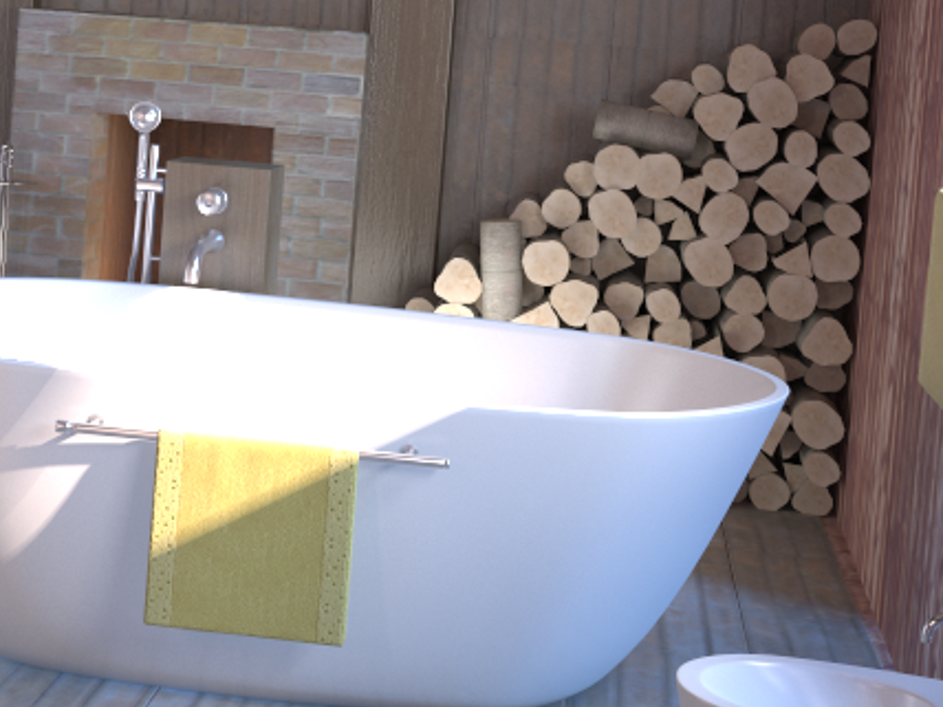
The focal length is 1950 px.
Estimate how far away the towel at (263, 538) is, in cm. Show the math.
Edge pixels: (151, 529), (351, 548)
Actual size ≈ 36.6 cm
Size in the image = √((351 − 151)² + (548 − 529)²) = 201 px
Depth = focal length × actual size / size in the image = 1950 × 36.6 / 201 = 355.1 cm
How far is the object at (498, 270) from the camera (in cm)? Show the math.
Edge pixels: (501, 219), (501, 321)
Actual size ≈ 29.8 cm
Size in the image = 321 − 219 = 102 px
Depth = focal length × actual size / size in the image = 1950 × 29.8 / 102 = 569.7 cm
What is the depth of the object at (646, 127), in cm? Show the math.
Edge pixels: (595, 118), (699, 138)
Actual size ≈ 31.0 cm
Size in the image = √((699 − 595)² + (138 − 118)²) = 106 px
Depth = focal length × actual size / size in the image = 1950 × 31.0 / 106 = 570.3 cm
